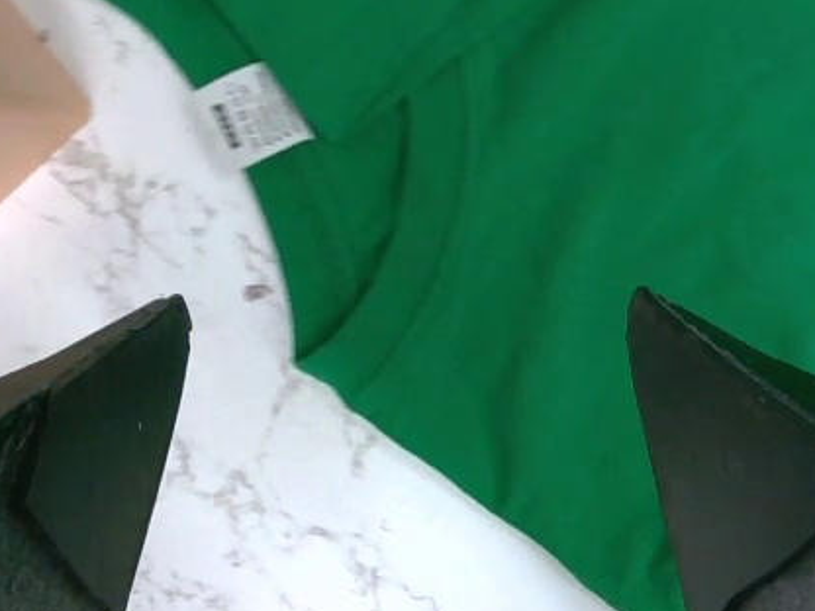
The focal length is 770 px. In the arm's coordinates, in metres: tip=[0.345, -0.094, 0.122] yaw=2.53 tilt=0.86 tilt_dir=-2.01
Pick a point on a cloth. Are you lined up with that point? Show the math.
Cloth: at (618, 18)
Going straight down, the gripper lands at: (468, 263)
Error right in the picture ≈ 0.047 m
Error up in the picture ≈ 0.078 m
Picture right, in the arm's axes = (cos(yaw), sin(yaw)) = (cos(2.53), sin(2.53)) = (-0.819, 0.574)
Picture up, in the arm's axes = (-sin(yaw), cos(yaw)) = (-0.574, -0.819)
Move = error right × picture right + error up × picture up = 0.047 × (-0.819, 0.574) + 0.078 × (-0.574, -0.819) = (-0.083, -0.037) m
Goal = tip + move = (0.345, -0.094) + (-0.083, -0.037) = (0.262, -0.131) m
Length of the move = √((-0.083)² + (-0.037)²) = 0.091 m
Lined up (within 0.02 m)? 0.091 ≥ 0.02, so no
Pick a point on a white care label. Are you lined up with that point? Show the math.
White care label: at (255, 118)
Going straight down, the gripper lands at: (468, 263)
Error right in the picture ≈ -0.070 m
Error up in the picture ≈ 0.047 m
Picture right, in the arm's axes = (cos(yaw), sin(yaw)) = (cos(2.53), sin(2.53)) = (-0.819, 0.574)
Picture up, in the arm's axes = (-sin(yaw), cos(yaw)) = (-0.574, -0.819)
Move = error right × picture right + error up × picture up = -0.070 × (-0.819, 0.574) + 0.047 × (-0.574, -0.819) = (0.030, -0.079) m
Goal = tip + move = (0.345, -0.094) + (0.030, -0.079) = (0.375, -0.173) m
Length of the move = √(0.030² + (-0.079)²) = 0.085 m
Lined up (within 0.02 m)? 0.085 ≥ 0.02, so no
